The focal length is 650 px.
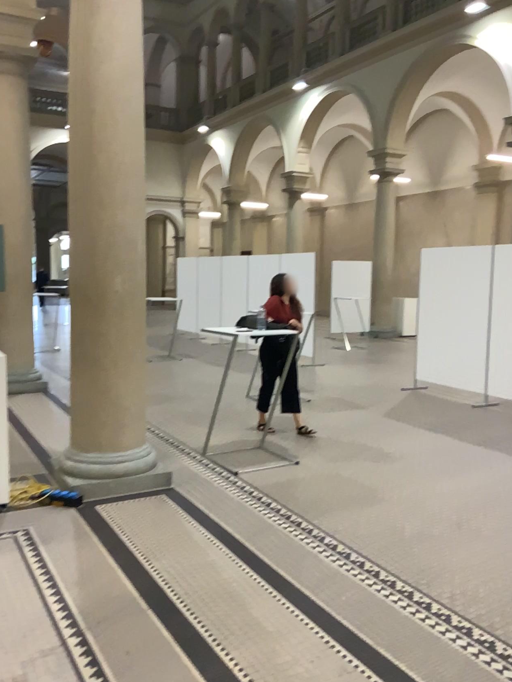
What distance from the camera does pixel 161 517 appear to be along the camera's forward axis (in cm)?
410

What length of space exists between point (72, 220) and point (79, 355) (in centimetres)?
93

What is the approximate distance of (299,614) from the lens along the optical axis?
9.80ft

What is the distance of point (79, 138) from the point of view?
4.41m

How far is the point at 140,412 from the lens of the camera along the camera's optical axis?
4.71 meters

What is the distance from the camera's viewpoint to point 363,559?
358 cm

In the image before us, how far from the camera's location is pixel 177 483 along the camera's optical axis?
4740 millimetres

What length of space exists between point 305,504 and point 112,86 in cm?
309

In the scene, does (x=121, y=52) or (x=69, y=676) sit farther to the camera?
(x=121, y=52)

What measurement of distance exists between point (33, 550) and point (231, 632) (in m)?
1.37

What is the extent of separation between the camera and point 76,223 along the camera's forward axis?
4.45 m

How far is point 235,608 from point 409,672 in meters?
0.85

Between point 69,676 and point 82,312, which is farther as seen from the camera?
point 82,312

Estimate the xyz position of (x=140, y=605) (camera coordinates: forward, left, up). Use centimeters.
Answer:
(303, 54, -123)

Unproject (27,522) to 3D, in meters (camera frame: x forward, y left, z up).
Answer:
(3.99, 1.39, -1.11)

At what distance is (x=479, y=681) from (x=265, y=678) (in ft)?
2.68

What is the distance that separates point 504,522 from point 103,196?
3382 millimetres

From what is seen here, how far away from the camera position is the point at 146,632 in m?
2.81

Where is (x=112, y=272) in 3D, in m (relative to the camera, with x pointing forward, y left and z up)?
(4.48, 0.98, 0.47)

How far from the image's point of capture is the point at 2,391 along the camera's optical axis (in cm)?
416
